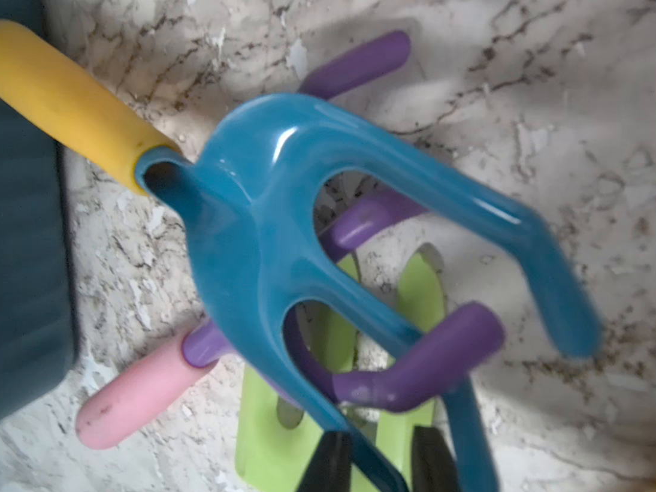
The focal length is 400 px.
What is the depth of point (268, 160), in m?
0.089
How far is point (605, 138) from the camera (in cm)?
8.3
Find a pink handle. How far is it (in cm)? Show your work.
Location: (149, 386)
Edges: (123, 372), (158, 415)
Size in the image = sqrt((158 - 123)**2 + (415 - 372)**2) = 55 px
Actual size ~ 2.2 cm
Distance = focal length * actual size / size in the image = 400 * 2.2 / 55 = 16.0 cm
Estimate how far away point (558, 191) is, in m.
0.090
